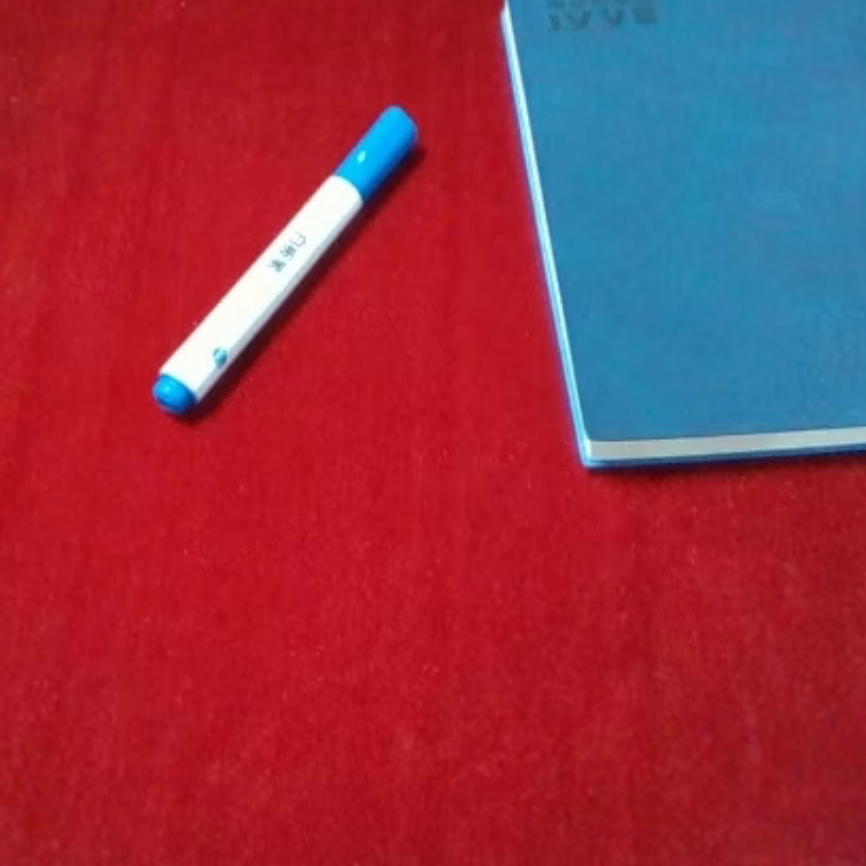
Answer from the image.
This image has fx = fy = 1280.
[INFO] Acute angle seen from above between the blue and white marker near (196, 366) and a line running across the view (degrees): 57°
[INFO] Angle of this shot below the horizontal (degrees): 63°
